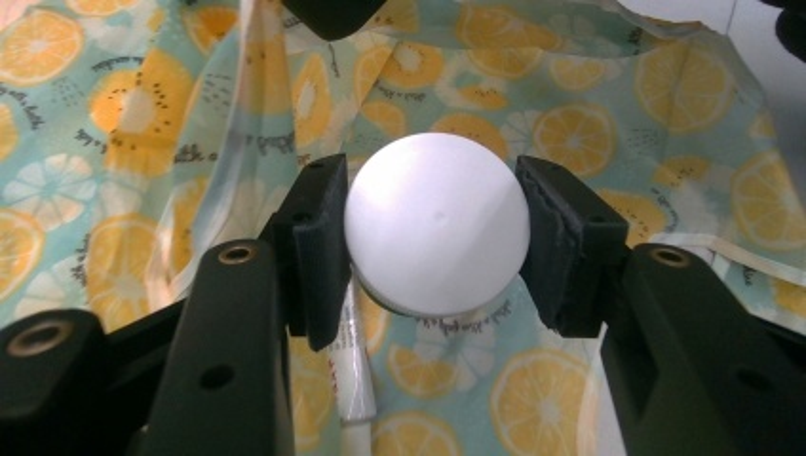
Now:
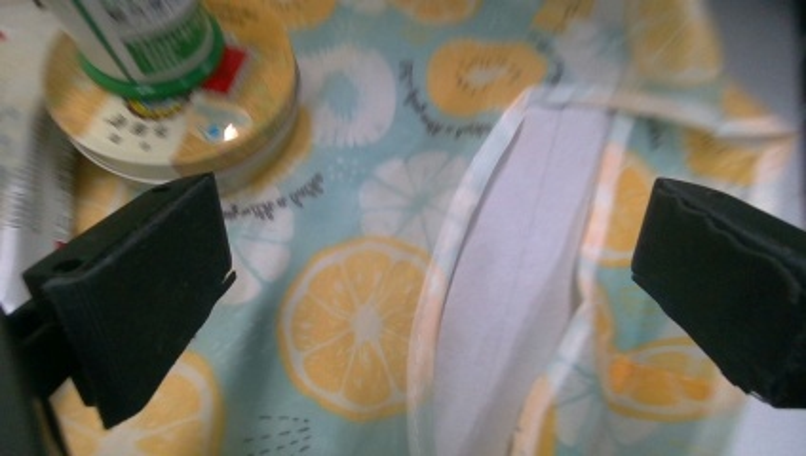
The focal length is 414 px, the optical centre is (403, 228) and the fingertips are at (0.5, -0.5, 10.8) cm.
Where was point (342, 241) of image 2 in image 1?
[526, 350]
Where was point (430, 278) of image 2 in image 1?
[589, 383]
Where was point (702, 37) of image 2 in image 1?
[793, 221]
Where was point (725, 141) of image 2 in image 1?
out of view
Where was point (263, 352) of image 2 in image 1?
[483, 424]
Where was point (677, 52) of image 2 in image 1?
[770, 225]
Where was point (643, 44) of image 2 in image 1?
[742, 213]
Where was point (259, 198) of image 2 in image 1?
[474, 319]
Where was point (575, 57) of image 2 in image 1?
[686, 210]
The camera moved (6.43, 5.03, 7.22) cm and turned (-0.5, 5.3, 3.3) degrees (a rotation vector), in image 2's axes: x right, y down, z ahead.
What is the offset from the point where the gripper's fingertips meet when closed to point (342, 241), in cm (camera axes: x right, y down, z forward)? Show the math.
In image 1: (526, 350)
Lens distortion: small
With the camera's turn undone = (526, 350) rotated by (0.5, -5.3, -3.3) degrees = (492, 337)
Parallax in x = 492 - 342 = 150 px
Pixels from centre = 492 - 403 = 89 px
Depth = (focal length · move right - pixels from centre · move ahead) / parallax = (414 · 6.43 - 89 · 7.22) / 150 = (2662.02 - 642.58) / 150 = 2019.44 / 150 = 13.5 cm
Right of the camera = (x - centre x) · depth / focal length = (342 - 403) · 13.5 / 414 = -2.0 cm
Down from the camera = (y - centre y) · depth / focal length = (241 - 228) · 13.5 / 414 = 0.4 cm
From the fingertips = (right, down, depth) - fingertips = (-2.0, 0.4, 13.5) - (0.5, -0.5, 10.8) = (-2.5, 0.9, 2.7) cm
Between the fingers? no
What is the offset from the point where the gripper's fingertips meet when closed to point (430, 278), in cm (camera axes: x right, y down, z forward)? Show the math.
In image 1: (589, 383)
Lens distortion: small
With the camera's turn undone = (589, 383) rotated by (0.5, -5.3, -3.3) degrees = (552, 364)
Parallax in x = 552 - 430 = 122 px
Pixels from centre = 552 - 403 = 149 px
Depth = (focal length · move right - pixels from centre · move ahead) / parallax = (414 · 6.43 - 149 · 7.22) / 122 = (2662.02 - 1075.78) / 122 = 1586.24 / 122 = 13.0 cm
Right of the camera = (x - centre x) · depth / focal length = (430 - 403) · 13.0 / 414 = 0.8 cm
Down from the camera = (y - centre y) · depth / focal length = (278 - 228) · 13.0 / 414 = 1.6 cm
From the fingertips = (right, down, depth) - fingertips = (0.8, 1.6, 13.0) - (0.5, -0.5, 10.8) = (0.3, 2.1, 2.2) cm
Between the fingers? no
